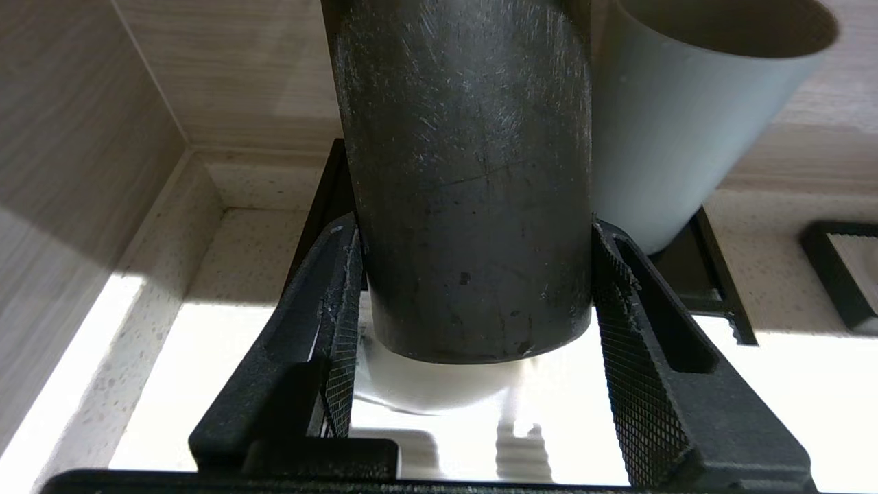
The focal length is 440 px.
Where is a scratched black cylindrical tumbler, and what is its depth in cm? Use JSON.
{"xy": [470, 172], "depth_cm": 8.7}
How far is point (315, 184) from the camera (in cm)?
30.0
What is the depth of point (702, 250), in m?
0.228
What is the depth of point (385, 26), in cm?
8.2
